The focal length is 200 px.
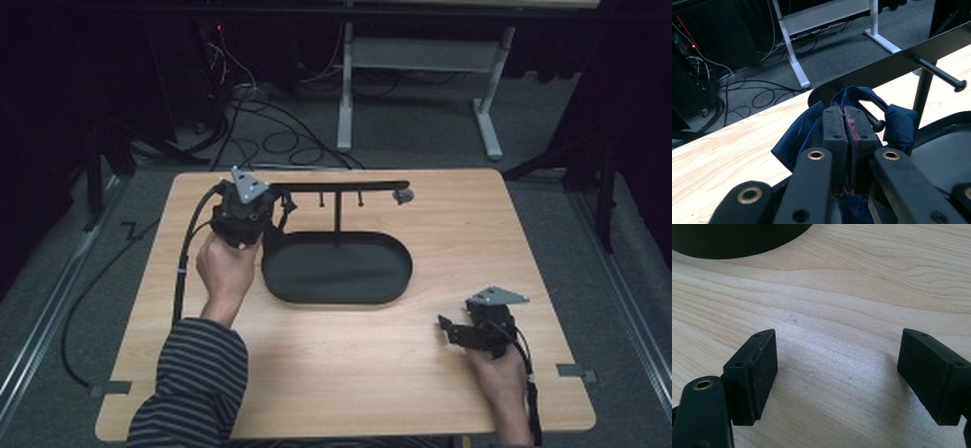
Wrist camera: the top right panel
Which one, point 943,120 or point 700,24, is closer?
point 943,120

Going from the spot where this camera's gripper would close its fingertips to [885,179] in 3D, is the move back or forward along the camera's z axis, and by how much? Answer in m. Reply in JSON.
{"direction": "back", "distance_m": 0.051}

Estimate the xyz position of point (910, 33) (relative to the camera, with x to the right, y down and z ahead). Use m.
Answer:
(0.763, -0.675, 1.724)

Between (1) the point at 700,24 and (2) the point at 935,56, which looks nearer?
(2) the point at 935,56

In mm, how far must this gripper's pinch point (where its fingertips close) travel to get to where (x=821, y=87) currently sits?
24

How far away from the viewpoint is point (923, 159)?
0.288 metres

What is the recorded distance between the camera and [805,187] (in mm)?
56

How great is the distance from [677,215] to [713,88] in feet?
4.711

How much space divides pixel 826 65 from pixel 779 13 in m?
0.502

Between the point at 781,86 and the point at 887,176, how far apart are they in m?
1.504

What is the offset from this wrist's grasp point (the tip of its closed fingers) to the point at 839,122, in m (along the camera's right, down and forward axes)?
(-0.001, -0.003, -0.022)

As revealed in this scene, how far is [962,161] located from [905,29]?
70.21 inches

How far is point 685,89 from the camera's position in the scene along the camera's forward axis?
126.5cm

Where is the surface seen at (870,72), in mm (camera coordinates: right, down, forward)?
(34, -28, 141)

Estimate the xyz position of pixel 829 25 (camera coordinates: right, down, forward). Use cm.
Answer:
(7.6, -82.8, 193.8)

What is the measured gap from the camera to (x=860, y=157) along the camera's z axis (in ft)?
0.259

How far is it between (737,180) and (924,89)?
11.81 inches

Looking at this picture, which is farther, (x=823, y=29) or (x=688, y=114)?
(x=823, y=29)

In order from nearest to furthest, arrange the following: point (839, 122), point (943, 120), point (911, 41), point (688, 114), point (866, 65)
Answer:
point (839, 122) < point (866, 65) < point (943, 120) < point (688, 114) < point (911, 41)

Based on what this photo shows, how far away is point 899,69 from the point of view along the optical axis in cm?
15.4

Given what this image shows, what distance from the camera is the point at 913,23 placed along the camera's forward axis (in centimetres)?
181.7

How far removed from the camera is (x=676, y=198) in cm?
32.3

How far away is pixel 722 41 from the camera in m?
1.505

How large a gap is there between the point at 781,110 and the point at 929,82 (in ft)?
0.951

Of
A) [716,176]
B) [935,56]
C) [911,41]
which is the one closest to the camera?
[935,56]

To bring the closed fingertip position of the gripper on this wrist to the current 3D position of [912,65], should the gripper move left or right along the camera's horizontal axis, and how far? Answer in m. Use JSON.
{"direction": "right", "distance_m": 0.062}

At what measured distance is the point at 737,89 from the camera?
5.203ft
